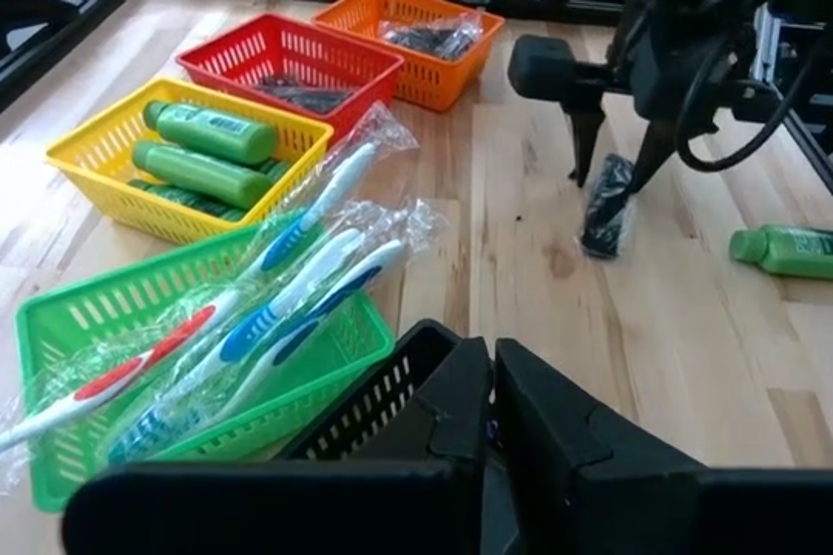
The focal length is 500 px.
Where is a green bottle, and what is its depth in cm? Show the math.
Pixel: (796, 252)
Edges: (805, 277), (810, 228)
Size in pixels = √((810 − 805)² + (277 − 228)²) = 49 px
Actual size ≈ 3.7 cm
Depth = focal length × actual size ÷ size in pixels = 500 × 3.7 ÷ 49 = 37.8 cm
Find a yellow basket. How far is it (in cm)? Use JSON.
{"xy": [90, 154], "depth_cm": 34.3}
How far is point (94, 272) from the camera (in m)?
0.332
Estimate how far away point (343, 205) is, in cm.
27.7
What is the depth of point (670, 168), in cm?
45.0
